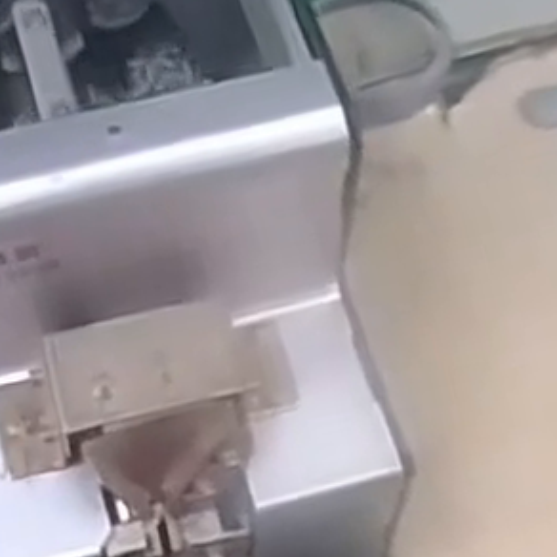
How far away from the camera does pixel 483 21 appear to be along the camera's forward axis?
512 mm

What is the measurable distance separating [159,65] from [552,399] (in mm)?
158

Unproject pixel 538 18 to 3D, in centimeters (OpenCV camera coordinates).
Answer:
(9.6, -9.6, 51.7)

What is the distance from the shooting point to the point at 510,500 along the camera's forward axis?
41.8 cm

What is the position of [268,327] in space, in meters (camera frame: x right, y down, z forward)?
(-0.003, 0.012, 0.359)

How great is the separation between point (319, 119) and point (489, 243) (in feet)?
0.54

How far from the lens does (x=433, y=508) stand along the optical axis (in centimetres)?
41.8

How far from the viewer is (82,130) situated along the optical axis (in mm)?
309

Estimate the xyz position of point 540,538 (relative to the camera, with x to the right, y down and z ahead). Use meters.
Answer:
(0.075, 0.075, 0.413)

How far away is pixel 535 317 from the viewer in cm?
45.4

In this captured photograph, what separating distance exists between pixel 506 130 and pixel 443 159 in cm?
2.5

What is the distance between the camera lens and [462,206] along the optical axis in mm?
476

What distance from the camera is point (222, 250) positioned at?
14.13 inches

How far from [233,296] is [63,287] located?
0.04 meters

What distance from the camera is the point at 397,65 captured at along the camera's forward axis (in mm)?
503

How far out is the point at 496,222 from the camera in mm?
472
